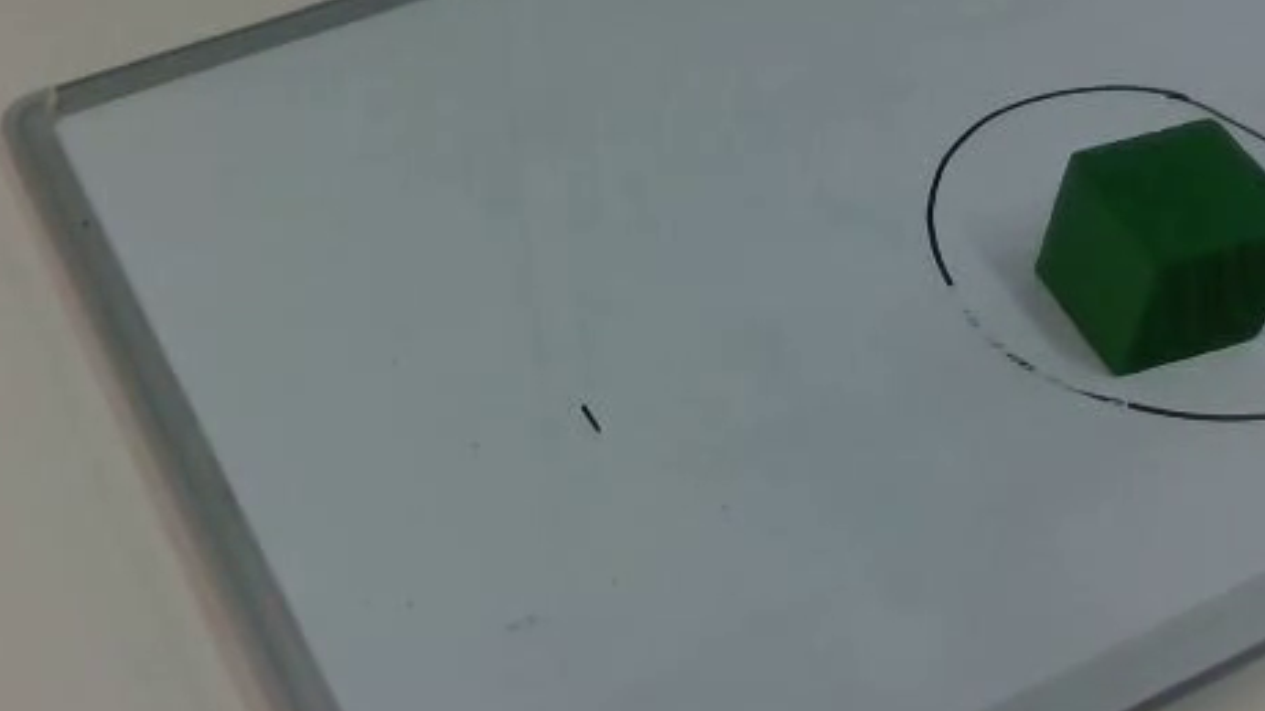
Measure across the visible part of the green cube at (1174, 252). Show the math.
Real size ≈ 6.7 cm
Edges: (1143, 138), (1201, 352)
Apparent size = √((1201 - 1143)² + (352 - 138)²) = 222 px
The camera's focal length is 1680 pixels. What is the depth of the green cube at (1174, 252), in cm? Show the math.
Depth = focal length · real size / apparent size = 1680 · 6.7 / 222 = 50.7 cm
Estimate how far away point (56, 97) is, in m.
0.623
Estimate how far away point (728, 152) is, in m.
0.587
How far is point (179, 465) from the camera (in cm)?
50.6
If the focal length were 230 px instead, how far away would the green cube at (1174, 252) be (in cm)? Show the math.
Depth = focal length · real size / apparent size = 230 · 6.7 / 222 = 6.9 cm
